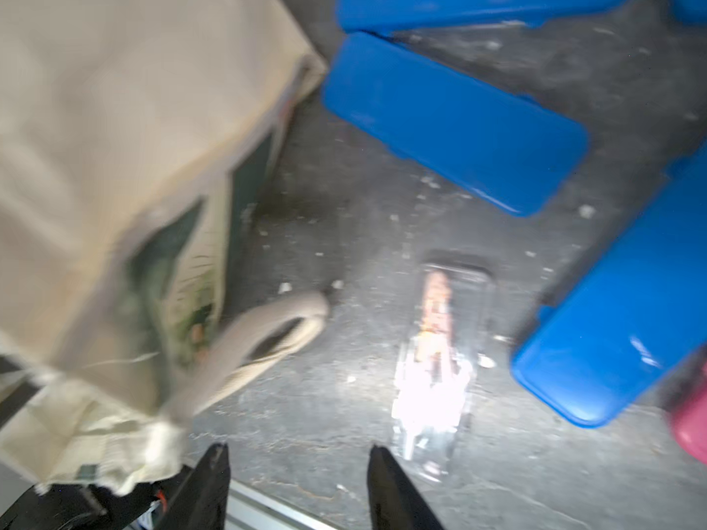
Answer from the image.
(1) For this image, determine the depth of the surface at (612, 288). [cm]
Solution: About 19.0cm.
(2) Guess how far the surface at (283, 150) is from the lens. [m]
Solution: About 0.281m.
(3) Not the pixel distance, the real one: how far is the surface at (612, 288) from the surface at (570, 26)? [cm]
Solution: About 13.1cm.
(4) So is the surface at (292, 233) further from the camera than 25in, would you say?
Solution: No.
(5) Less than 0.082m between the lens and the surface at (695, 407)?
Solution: No.
